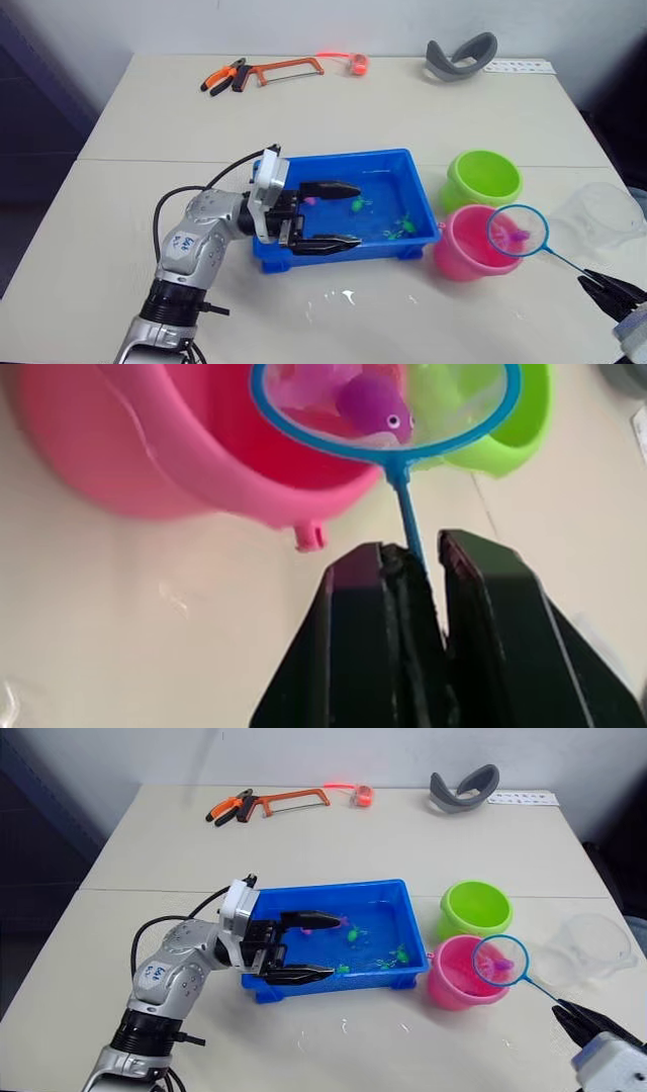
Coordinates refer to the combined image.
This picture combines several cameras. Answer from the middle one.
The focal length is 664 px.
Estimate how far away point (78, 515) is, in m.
0.227
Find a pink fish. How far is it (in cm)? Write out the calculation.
Location: (375, 405)
Opposite edges: (293, 374), (412, 424)
Apparent size = √((412 − 293)² + (424 − 374)²) = 129 px
True size ≈ 3.5 cm
Distance = focal length × true size ÷ apparent size = 664 × 3.5 ÷ 129 = 18.0 cm
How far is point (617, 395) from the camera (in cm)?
67.4
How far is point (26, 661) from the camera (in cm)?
20.6
